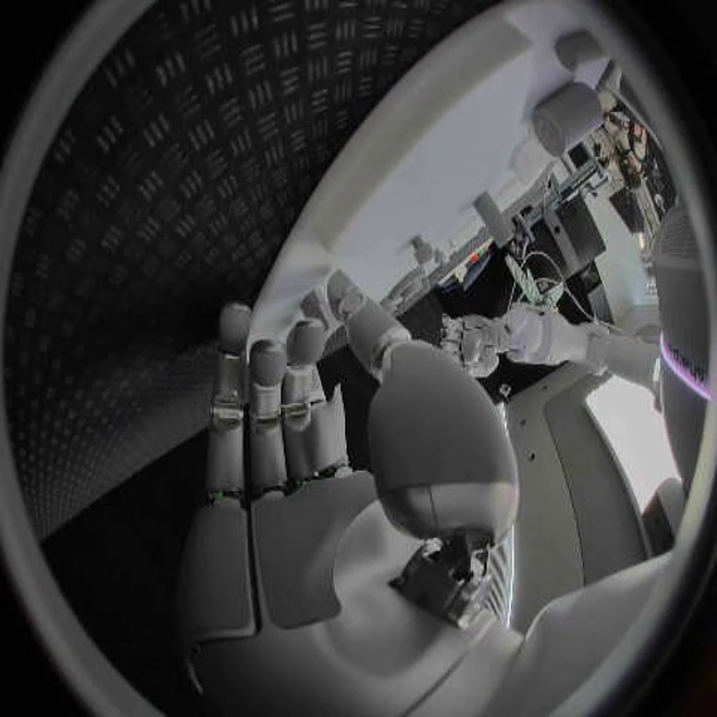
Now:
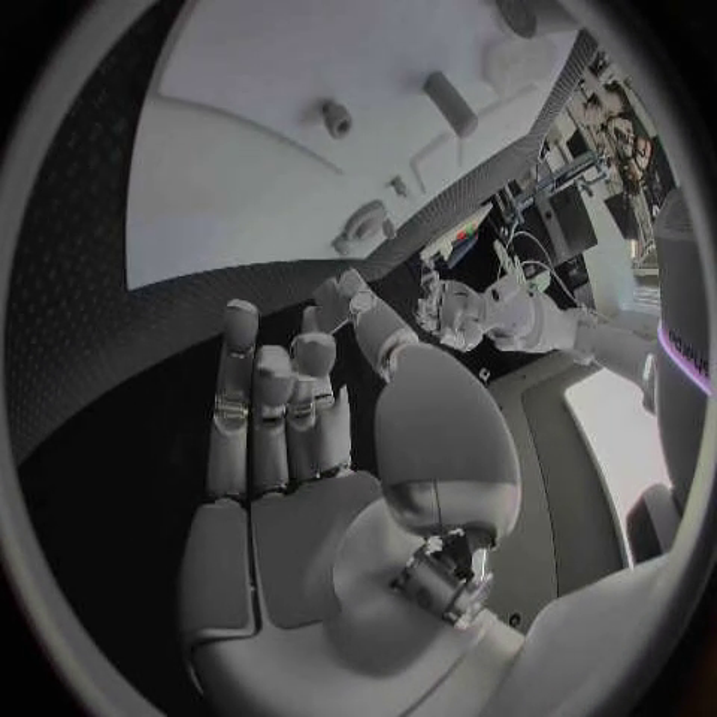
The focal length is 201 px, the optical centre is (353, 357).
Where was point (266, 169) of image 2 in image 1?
[356, 278]
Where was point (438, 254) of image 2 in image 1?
[453, 277]
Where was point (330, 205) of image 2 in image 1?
[386, 284]
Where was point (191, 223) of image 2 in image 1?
[296, 321]
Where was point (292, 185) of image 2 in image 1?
[367, 283]
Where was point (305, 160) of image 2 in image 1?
[381, 266]
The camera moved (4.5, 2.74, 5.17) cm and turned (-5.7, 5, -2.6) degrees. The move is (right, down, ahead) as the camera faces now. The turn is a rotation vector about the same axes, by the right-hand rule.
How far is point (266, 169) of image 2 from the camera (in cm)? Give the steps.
Match in image 1: (356, 278)
Lens distortion: too large to triangulate
Estimated depth ≈ 9.6 cm
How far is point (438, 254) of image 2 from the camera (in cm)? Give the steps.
Match in image 1: (453, 277)
Lens distortion: too large to triangulate
Estimated depth ≈ 174.0 cm
